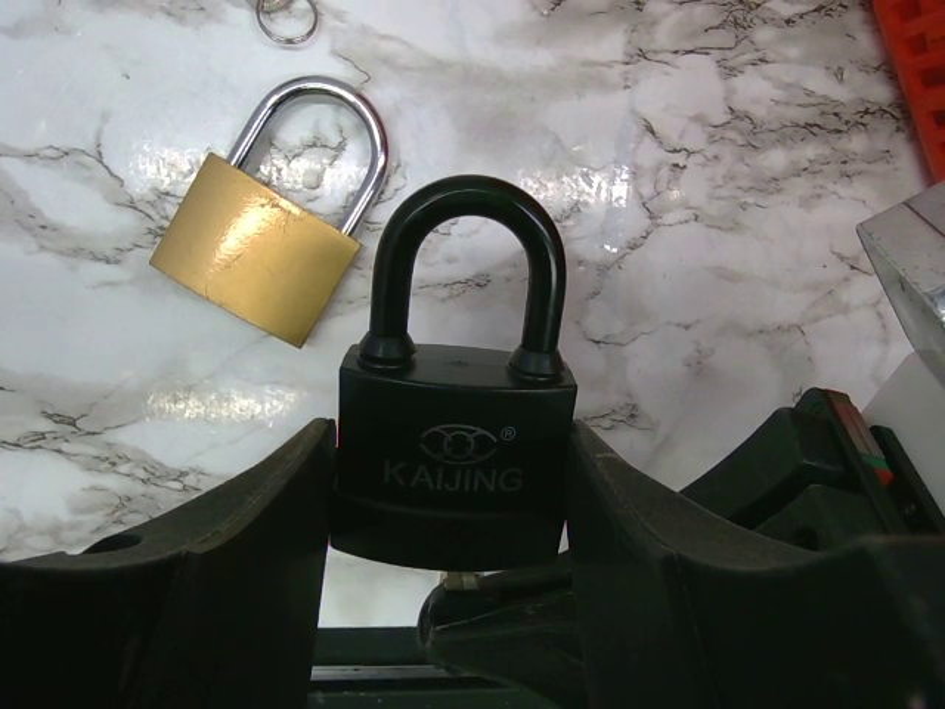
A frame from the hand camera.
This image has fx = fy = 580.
[request] A robot reported the brass padlock at x=244, y=247 as the more distant object compared with the black KAIJING padlock at x=454, y=432. Was that report accurate?
[reply] yes
[request] Measuring each object's horizontal distance from the right edge of the image, which is farther, the black KAIJING padlock at x=454, y=432 or the brass padlock at x=244, y=247?
[reply] the brass padlock
[request] If the brass padlock at x=244, y=247 and the black KAIJING padlock at x=454, y=432 were swept leftward together in the camera's view, which of the brass padlock at x=244, y=247 or the black KAIJING padlock at x=454, y=432 would be at the back, liable to be bumped from behind?
[reply] the black KAIJING padlock
[request] Plotting raw top-origin pixel (x, y) centers on a standard y-up chart, which point sits nearer the chart's bottom, the black KAIJING padlock at x=454, y=432 or the brass padlock at x=244, y=247?
[reply] the brass padlock
[request] Would `dist(the black KAIJING padlock at x=454, y=432) < dist(the brass padlock at x=244, y=247)` evaluate to true, with dist measured from the camera?
[reply] yes
